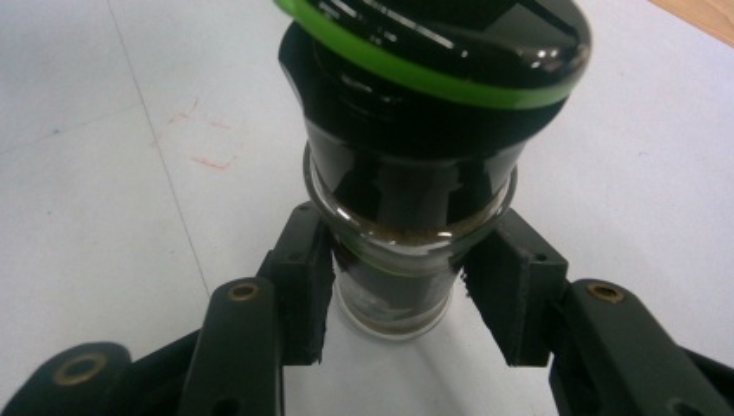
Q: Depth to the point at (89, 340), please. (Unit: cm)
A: about 13.3 centimetres
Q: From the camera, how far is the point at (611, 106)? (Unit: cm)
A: about 18.7 centimetres
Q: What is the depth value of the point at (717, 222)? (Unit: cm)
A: about 15.2 centimetres
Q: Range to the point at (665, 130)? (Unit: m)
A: about 0.177 metres
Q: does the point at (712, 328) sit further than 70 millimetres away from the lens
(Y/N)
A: Y
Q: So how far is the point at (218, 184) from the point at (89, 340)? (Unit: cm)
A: about 7.5 centimetres
